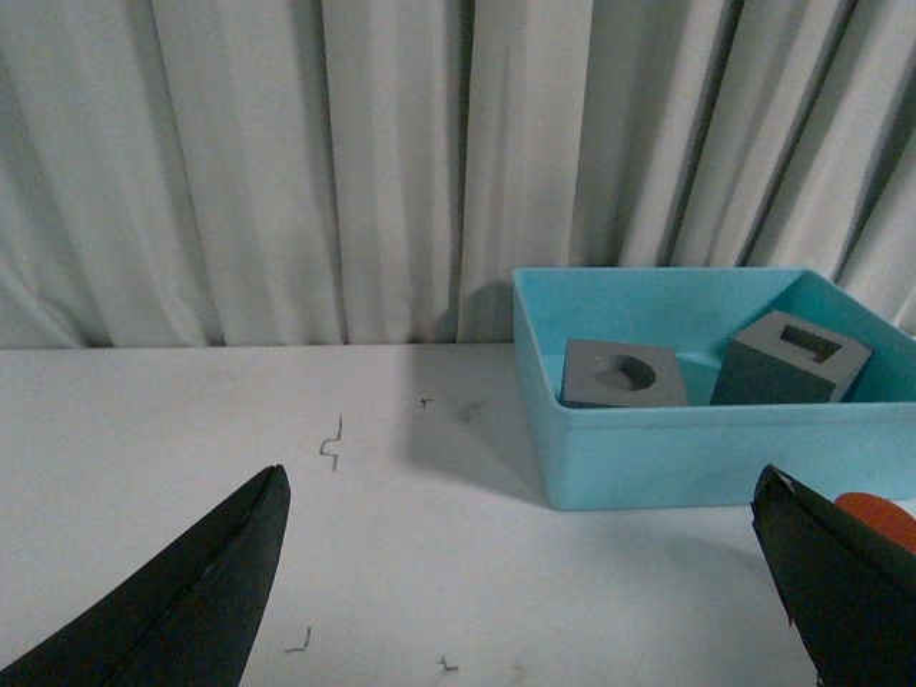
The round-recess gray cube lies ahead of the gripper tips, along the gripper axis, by 0.315 m.
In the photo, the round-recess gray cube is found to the right of the gripper.
